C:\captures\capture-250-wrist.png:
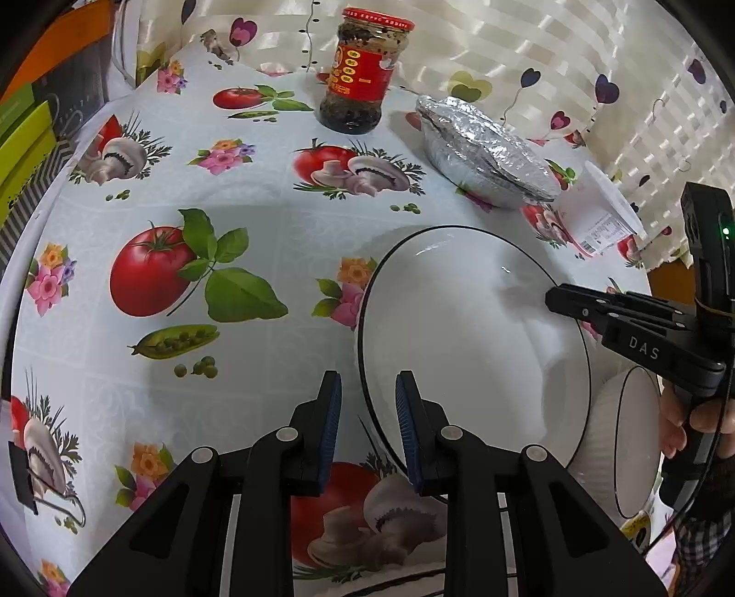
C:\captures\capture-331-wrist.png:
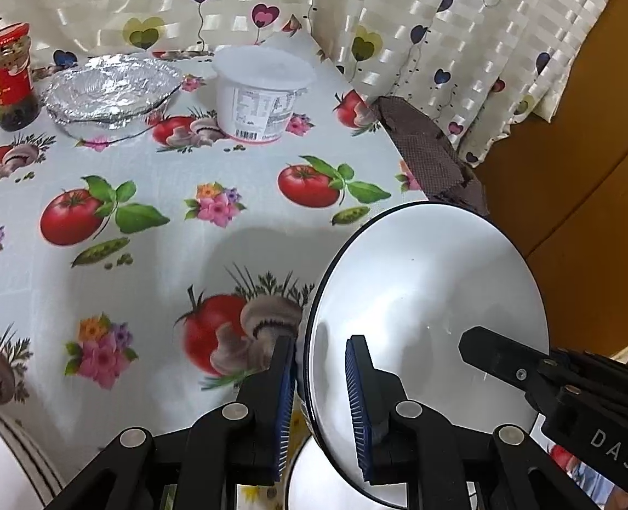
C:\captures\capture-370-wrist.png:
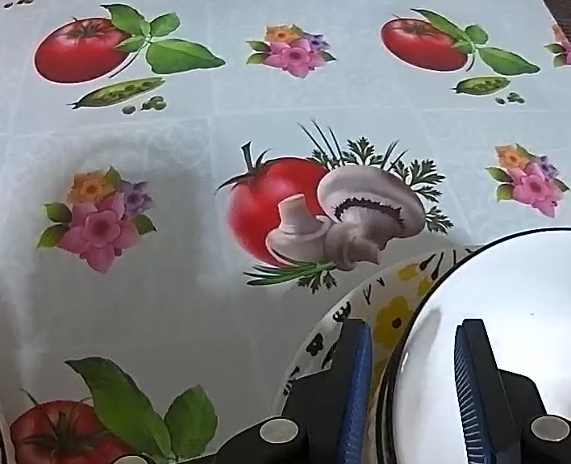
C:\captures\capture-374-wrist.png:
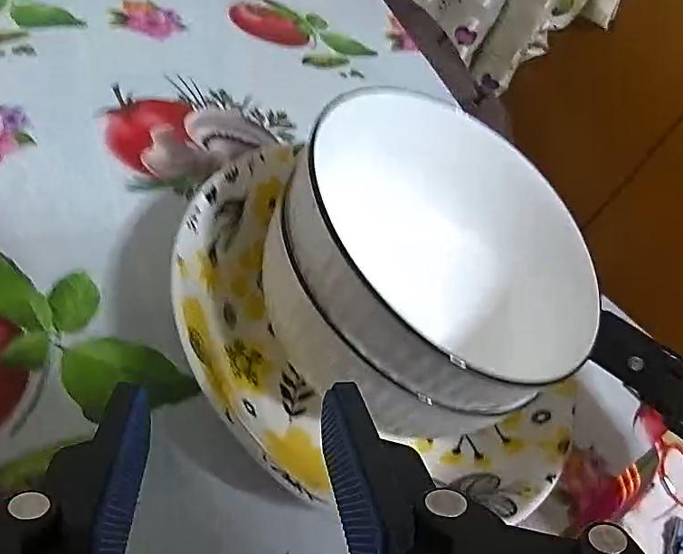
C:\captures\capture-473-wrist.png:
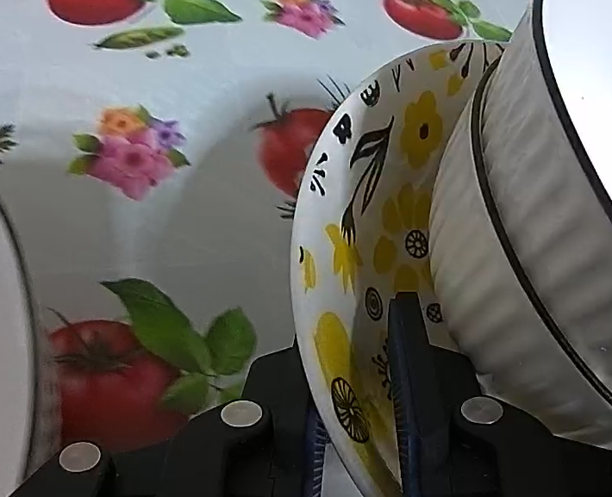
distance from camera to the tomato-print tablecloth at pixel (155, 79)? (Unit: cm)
27.3
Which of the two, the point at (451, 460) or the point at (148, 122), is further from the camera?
point at (148, 122)
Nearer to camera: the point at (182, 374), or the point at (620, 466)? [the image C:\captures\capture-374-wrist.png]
point at (182, 374)
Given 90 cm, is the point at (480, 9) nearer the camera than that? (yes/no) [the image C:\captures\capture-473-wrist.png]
Yes
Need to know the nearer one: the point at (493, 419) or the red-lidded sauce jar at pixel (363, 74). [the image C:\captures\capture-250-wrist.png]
point at (493, 419)
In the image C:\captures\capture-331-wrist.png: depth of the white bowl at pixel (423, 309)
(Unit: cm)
16.2
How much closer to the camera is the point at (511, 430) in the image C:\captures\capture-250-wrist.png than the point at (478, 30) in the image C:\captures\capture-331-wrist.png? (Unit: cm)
44.9
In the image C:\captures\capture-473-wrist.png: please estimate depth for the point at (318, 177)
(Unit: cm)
11.4
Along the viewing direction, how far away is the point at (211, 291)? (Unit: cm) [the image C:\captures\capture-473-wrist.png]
22.2
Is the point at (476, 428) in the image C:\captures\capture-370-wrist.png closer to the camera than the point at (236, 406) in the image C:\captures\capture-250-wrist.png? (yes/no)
Yes
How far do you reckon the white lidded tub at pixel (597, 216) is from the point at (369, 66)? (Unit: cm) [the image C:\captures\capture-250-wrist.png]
29.5
